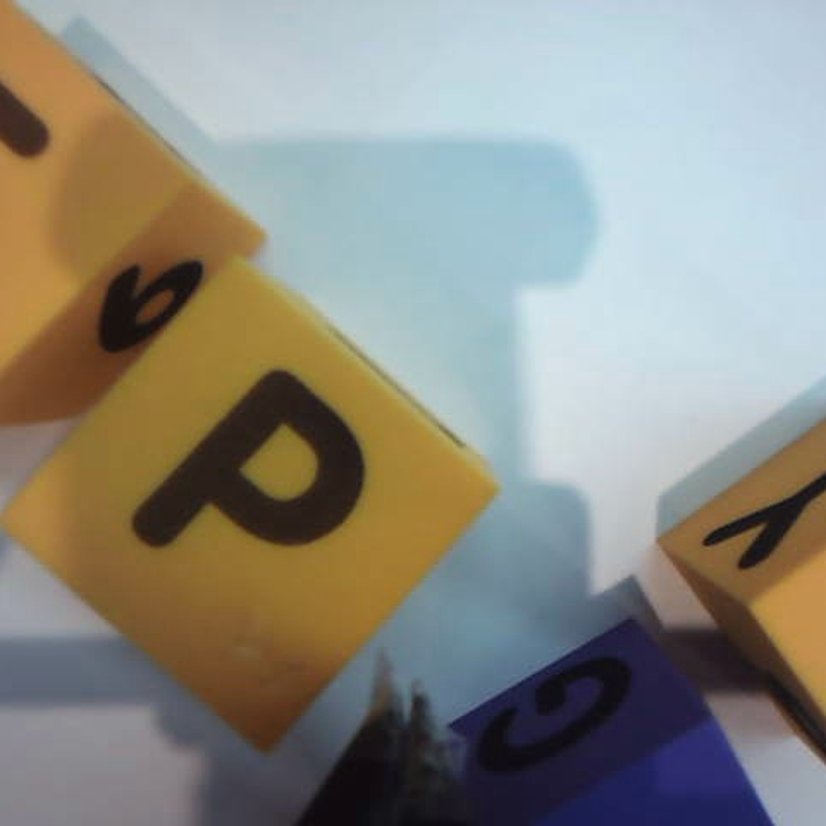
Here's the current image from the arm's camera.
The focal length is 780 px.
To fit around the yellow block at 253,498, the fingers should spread 4.9 cm.
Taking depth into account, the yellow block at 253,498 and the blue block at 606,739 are 6.5 cm apart.
